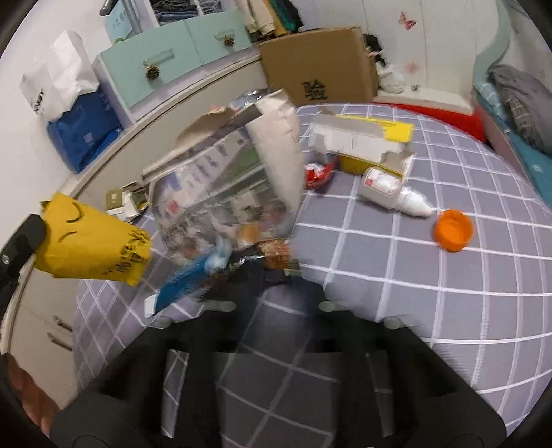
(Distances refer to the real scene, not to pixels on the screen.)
The spot at (230, 69) and the spot at (128, 342): distance?
Somewhere around 35.4in.
Guess how far the spot at (150, 130) is from the lens.
Its depth is about 19.4in.
What depth does the camera see the spot at (372, 278) at?
Its depth is about 4.7in.
Would you say the spot at (256, 324) or the spot at (230, 69) is farther from the camera?
Probably the spot at (230, 69).
Assess if the spot at (263, 238) is at a larger distance from the camera than the spot at (245, 359). (Y/N)
Y
How far does the camera sit from the spot at (128, 342)?
About 5.0in from the camera.
